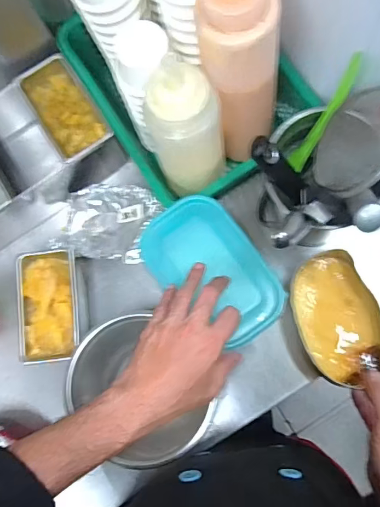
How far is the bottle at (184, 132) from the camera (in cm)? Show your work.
Edge pixels: (169, 51), (198, 193)
Physical size ≈ 15.7 cm
Size in the image = √((198 − 169)² + (193 − 51)²) = 145 px
Focal length ≈ 440 px
Distance = focal length × physical size / size in the image = 440 × 15.7 / 145 = 47.6 cm
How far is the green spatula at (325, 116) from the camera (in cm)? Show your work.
Edge pixels: (362, 57), (292, 168)
Physical size ≈ 14.1 cm
Size in the image = √((362 − 292)² + (168 − 57)²) = 131 px
Distance = focal length × physical size / size in the image = 440 × 14.1 / 131 = 47.4 cm
